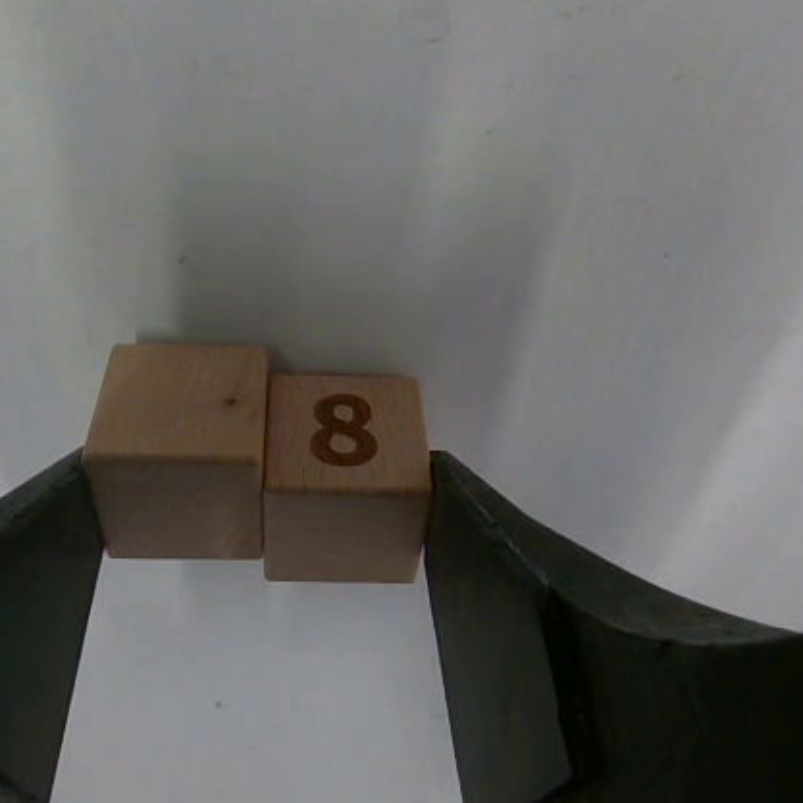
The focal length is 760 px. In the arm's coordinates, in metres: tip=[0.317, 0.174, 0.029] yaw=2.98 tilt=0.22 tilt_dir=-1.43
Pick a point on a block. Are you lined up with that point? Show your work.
Block: pixel (174, 440)
Spot straight below the gripper: (263, 463)
Offset right in the image ≈ -0.014 m
Offset up in the image ≈ 0.016 m
Image right, in the arm's axes = (cos(yaw), sin(yaw)) = (cos(2.98), sin(2.98)) = (-0.987, 0.161)
Image up, in the arm's axes = (-sin(yaw), cos(yaw)) = (-0.161, -0.987)
Move = offset right · image right + offset up · image up = -0.014 · (-0.987, 0.161) + 0.016 · (-0.161, -0.987) = (0.011, -0.018) m
Goal = tip + move = (0.317, 0.174) + (0.011, -0.018) = (0.328, 0.156) m
Distance to move = √(0.011² + (-0.018)²) = 0.021 m
Lined up (within 0.02 m)? 0.021 ≥ 0.02, so no
